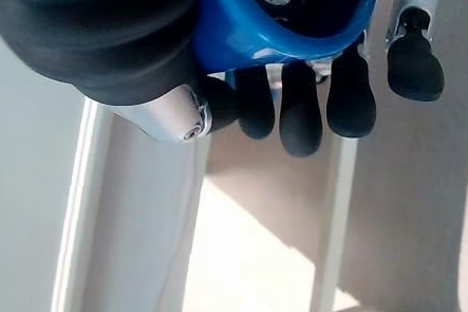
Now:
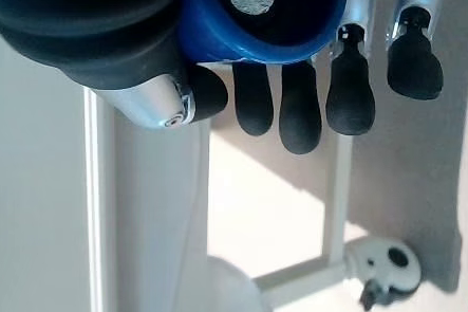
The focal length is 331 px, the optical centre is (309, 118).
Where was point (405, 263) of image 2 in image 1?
out of view
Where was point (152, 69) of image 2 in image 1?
on the gripper
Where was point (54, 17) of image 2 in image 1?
on the gripper
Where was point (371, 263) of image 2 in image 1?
out of view
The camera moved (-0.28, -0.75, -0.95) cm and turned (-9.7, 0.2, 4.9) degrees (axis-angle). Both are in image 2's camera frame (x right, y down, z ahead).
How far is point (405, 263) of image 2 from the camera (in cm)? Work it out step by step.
Match in image 1: out of view, so can't triangulate
Depth by eye ≈ 59.9 cm
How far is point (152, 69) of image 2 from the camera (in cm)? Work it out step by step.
Match in image 1: it moves with the camera, so can't triangulate
Depth by eye ≈ 7.0 cm
